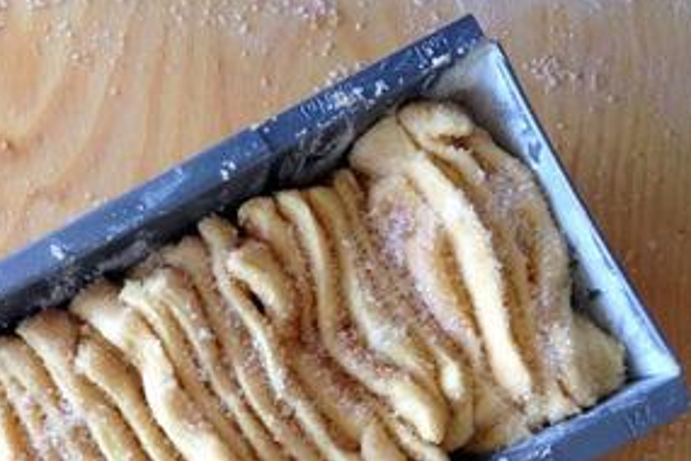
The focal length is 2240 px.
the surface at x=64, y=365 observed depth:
26 inches.
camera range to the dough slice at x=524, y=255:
26 inches.
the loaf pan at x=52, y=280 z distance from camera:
26 inches.
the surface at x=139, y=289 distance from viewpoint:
26 inches.
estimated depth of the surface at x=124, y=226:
26 inches.
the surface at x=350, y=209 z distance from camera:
26 inches.
